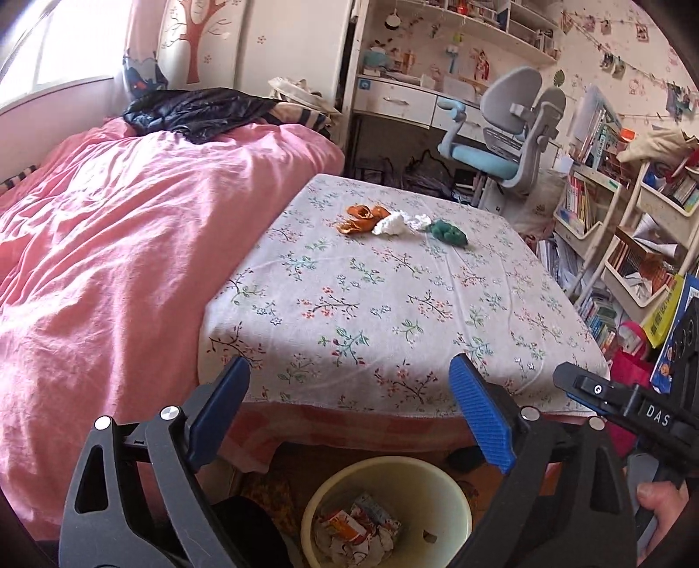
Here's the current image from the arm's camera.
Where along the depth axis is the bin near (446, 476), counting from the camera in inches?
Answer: 10.9 inches.
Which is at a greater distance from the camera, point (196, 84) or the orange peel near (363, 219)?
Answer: Point (196, 84).
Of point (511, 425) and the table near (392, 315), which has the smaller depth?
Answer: Point (511, 425).
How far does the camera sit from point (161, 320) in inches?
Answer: 7.6 inches.
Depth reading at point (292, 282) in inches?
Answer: 11.1 inches.
